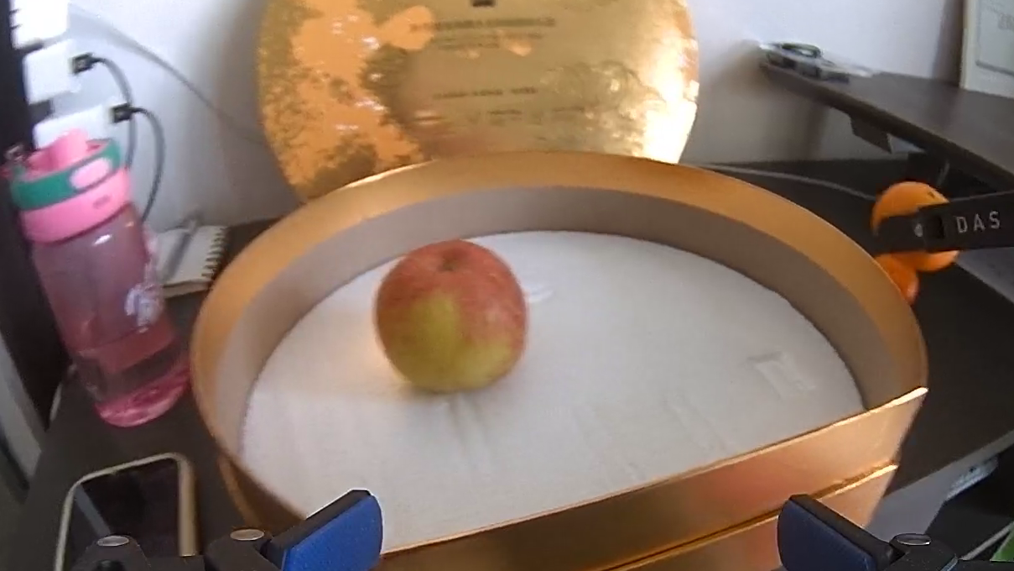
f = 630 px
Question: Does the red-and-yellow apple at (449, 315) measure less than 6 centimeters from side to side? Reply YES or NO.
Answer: NO

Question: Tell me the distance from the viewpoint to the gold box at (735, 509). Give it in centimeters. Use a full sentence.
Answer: The z-distance from the camera to the gold box at (735, 509) is 21.5 centimeters.

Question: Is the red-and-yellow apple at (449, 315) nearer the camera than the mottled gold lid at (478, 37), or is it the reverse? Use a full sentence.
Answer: Of the two, the red-and-yellow apple at (449, 315) and the mottled gold lid at (478, 37), the one nearest the camera is the red-and-yellow apple.

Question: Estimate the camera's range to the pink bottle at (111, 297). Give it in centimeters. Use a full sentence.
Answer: The pink bottle at (111, 297) is at a depth of 26.5 centimeters.

